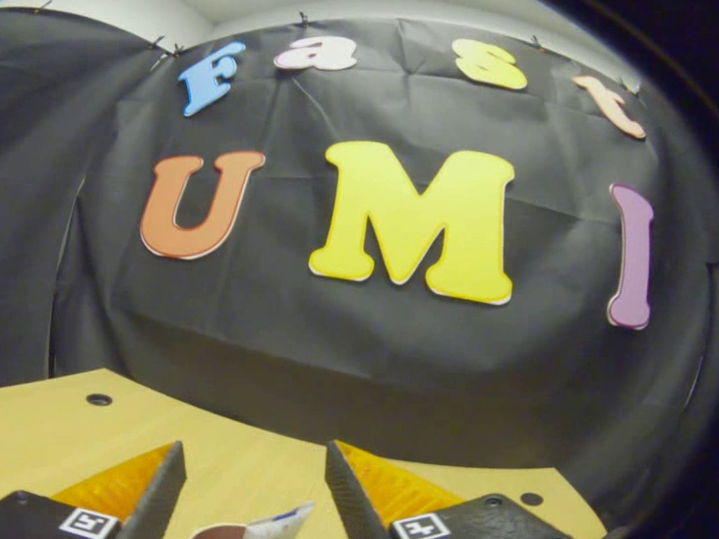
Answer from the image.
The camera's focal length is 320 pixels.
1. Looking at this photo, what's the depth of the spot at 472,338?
about 38 cm
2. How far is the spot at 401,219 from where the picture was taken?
about 41 cm
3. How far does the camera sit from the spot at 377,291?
about 40 cm
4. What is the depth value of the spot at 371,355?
about 39 cm
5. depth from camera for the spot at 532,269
about 39 cm
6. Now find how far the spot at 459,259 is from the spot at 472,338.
about 11 cm
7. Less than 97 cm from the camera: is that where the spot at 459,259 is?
yes
